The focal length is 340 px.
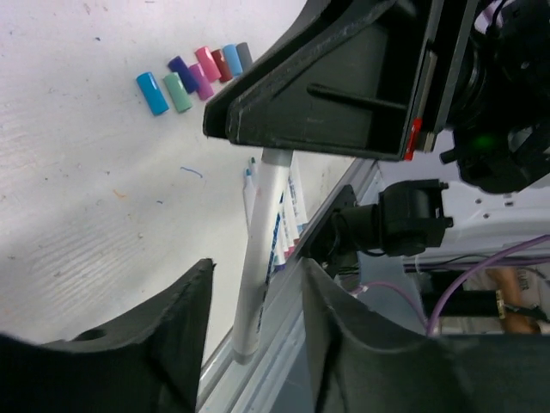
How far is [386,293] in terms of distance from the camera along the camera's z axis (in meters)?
0.64

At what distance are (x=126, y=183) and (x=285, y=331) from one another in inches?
8.81

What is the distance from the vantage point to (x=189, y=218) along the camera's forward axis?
276 mm

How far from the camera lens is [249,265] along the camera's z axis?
140 millimetres

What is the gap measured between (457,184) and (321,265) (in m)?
0.19

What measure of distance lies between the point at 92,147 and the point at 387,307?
22.41 inches

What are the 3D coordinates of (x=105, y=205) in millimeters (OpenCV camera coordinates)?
(-115, -3, 219)

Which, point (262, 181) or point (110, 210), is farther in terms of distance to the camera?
point (110, 210)

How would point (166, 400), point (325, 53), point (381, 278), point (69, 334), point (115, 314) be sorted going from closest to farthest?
point (166, 400) → point (325, 53) → point (69, 334) → point (115, 314) → point (381, 278)

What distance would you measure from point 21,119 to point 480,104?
268 mm

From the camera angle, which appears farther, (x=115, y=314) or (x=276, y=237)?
(x=115, y=314)

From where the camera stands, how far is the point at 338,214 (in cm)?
46.8

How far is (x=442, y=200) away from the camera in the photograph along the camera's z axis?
0.39 metres

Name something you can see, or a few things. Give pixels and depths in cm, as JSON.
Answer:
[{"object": "white pen", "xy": [272, 185], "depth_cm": 13.9}]

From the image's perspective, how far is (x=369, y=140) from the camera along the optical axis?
6.02 inches

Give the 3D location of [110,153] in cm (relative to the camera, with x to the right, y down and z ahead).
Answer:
(-11.6, -3.8, 22.7)

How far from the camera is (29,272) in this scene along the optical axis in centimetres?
17.8

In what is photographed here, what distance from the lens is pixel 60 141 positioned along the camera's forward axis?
0.20 meters
